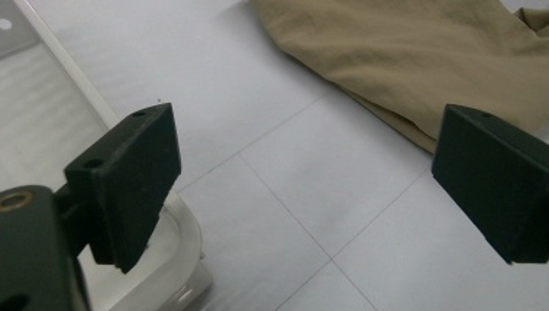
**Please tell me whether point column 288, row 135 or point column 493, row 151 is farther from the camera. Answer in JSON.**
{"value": "point column 288, row 135"}

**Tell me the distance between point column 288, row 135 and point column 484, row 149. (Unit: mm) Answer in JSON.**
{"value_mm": 155}

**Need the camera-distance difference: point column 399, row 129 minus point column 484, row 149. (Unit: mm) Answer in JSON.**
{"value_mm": 144}

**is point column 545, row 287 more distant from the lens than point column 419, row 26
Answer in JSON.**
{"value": false}

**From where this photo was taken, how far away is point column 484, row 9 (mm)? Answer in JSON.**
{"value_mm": 236}

